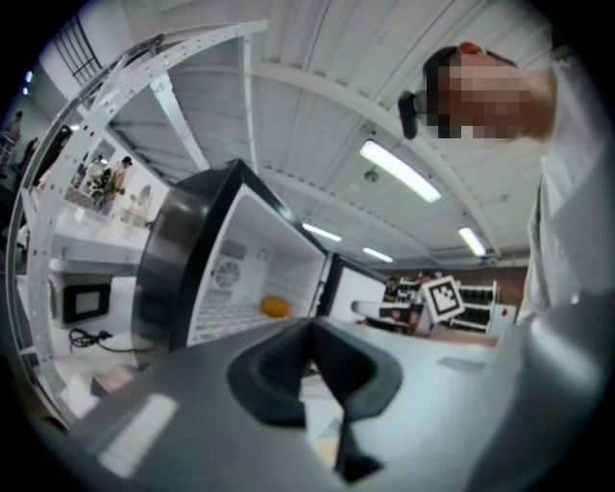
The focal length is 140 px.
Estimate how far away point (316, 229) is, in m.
4.321
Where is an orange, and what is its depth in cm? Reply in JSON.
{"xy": [275, 306], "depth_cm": 41.4}
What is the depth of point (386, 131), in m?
1.294
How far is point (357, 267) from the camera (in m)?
0.504
